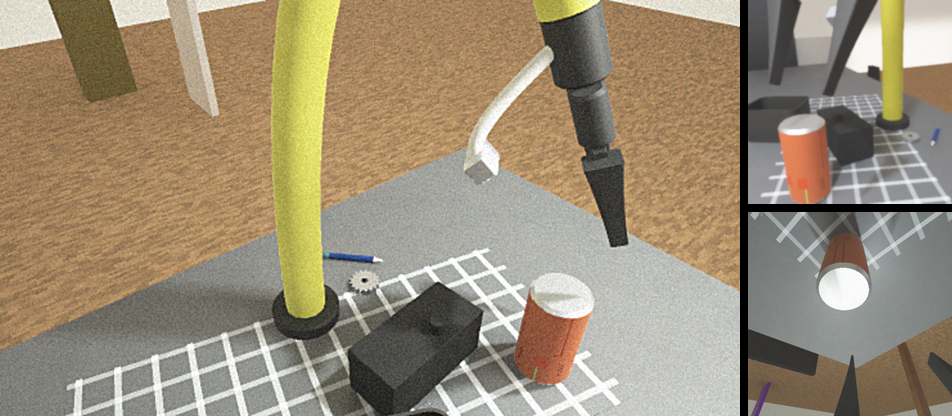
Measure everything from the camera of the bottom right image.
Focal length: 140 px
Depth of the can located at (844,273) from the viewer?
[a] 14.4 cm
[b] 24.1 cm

[a] 14.4 cm

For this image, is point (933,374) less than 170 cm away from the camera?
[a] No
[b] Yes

[a] No

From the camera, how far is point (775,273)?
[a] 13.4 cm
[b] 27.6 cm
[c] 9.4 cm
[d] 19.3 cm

[b] 27.6 cm

